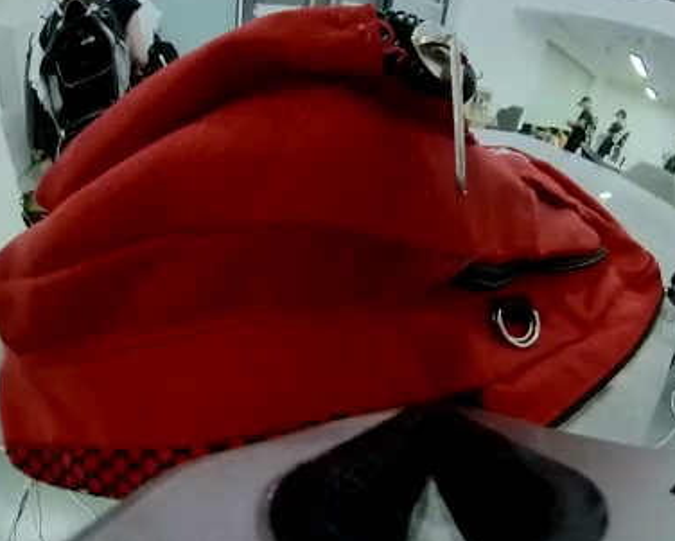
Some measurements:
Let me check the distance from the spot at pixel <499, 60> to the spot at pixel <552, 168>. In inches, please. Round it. 186 in
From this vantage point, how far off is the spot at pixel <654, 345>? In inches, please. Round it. 4 in
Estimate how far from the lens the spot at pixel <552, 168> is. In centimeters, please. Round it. 27 cm
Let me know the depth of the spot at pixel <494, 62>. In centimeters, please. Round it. 308 cm
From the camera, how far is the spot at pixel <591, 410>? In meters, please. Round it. 0.09 m
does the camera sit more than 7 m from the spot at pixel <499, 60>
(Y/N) N
